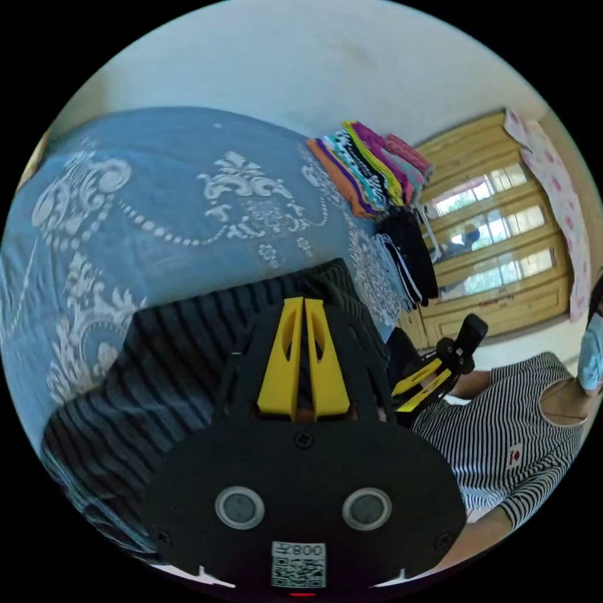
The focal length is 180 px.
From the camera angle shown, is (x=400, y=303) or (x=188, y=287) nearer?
(x=188, y=287)

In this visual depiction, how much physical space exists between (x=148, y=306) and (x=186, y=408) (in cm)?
16.6

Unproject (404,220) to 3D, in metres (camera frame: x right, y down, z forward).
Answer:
(0.516, -0.433, 0.749)

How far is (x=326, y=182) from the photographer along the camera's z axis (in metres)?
0.705

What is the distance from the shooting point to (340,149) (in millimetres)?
646

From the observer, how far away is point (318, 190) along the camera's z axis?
0.632 m

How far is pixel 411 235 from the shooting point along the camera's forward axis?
0.745 meters

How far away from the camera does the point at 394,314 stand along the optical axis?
77.7 centimetres

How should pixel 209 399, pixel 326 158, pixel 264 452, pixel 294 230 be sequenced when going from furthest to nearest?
1. pixel 326 158
2. pixel 294 230
3. pixel 209 399
4. pixel 264 452

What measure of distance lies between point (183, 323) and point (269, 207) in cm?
37.1

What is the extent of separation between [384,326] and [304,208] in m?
0.546

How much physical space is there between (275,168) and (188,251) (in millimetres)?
446

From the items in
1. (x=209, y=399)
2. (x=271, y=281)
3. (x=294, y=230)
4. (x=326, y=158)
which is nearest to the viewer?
(x=209, y=399)

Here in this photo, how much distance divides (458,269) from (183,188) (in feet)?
7.313

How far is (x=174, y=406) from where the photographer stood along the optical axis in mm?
175

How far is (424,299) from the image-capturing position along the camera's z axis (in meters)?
0.849

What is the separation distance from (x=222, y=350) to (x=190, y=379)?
0.068 metres

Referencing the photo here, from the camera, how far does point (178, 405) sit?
179 mm

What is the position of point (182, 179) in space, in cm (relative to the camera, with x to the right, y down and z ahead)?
(-27.0, -28.4, 27.9)

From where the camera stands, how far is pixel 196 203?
0.978ft

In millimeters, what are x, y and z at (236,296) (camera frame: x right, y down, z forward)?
(-111, -17, 284)

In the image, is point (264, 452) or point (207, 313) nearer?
point (264, 452)

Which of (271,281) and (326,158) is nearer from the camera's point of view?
(271,281)
